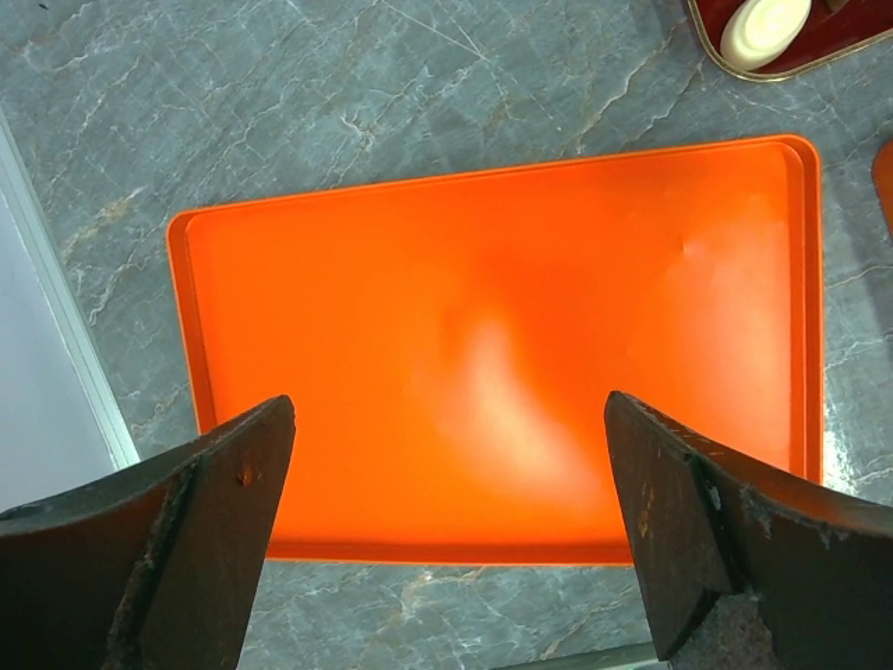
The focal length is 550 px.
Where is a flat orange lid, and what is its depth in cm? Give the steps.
Pixel: (489, 349)
Edge pixels: (195, 411), (824, 335)
Span in pixels = √((824 − 195)² + (411 − 335)²) = 634 px
True span ≈ 33.1 cm
Distance from the camera = focal length × true span ÷ span in pixels = 550 × 33.1 ÷ 634 = 28.7 cm
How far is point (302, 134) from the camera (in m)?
0.287
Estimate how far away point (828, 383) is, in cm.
25.8
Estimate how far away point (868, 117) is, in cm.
23.9
